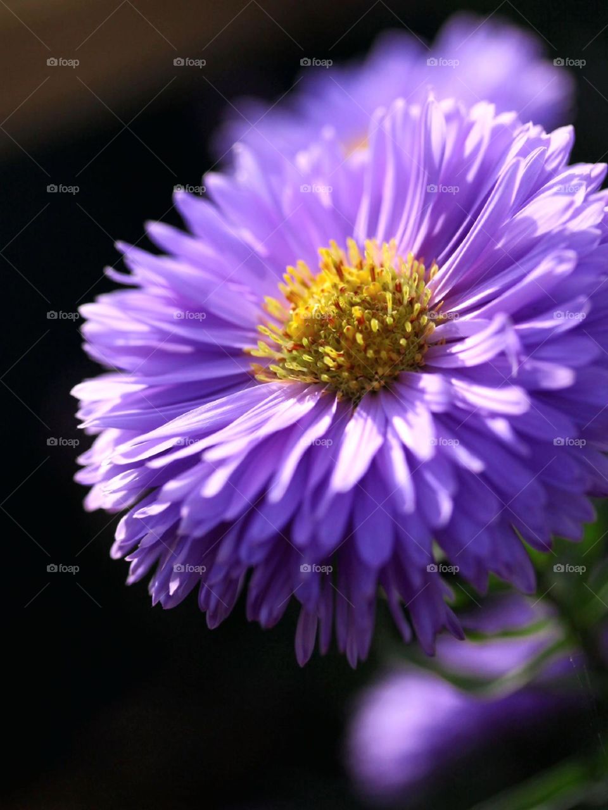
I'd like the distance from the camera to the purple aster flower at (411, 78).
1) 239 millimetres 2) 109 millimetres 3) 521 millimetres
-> 2
